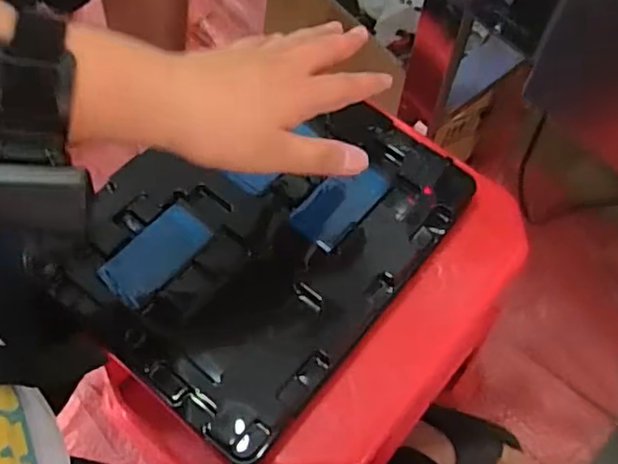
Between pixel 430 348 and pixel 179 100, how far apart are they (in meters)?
0.256

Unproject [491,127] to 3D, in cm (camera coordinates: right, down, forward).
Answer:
(25.6, -14.6, 86.7)

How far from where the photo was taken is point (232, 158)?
32.6 cm

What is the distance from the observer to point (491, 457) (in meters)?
0.666

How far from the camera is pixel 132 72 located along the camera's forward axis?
29.2 centimetres

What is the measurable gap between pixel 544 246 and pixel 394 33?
426 mm

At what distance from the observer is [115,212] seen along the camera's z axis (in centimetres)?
45.8

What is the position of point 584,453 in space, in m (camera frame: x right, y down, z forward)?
(0.381, 0.307, 0.857)

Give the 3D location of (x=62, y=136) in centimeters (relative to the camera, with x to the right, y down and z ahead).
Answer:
(-11.5, -4.4, 28.9)

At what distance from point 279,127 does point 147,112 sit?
0.228ft

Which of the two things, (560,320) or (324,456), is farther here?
(560,320)

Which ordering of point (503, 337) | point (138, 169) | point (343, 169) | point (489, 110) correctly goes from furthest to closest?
1. point (503, 337)
2. point (489, 110)
3. point (138, 169)
4. point (343, 169)

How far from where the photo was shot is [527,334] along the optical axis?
3.099ft

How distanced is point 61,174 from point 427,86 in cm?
40.6

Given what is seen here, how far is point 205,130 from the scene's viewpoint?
31.5 cm

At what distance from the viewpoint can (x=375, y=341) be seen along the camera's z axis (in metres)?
0.455

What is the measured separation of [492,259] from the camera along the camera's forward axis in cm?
47.5

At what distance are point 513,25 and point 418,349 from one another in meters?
0.239

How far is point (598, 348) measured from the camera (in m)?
0.932

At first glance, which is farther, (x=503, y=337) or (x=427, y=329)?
(x=503, y=337)

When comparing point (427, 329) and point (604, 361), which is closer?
point (427, 329)

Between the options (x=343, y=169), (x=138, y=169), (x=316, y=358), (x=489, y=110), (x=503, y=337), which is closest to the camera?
(x=343, y=169)
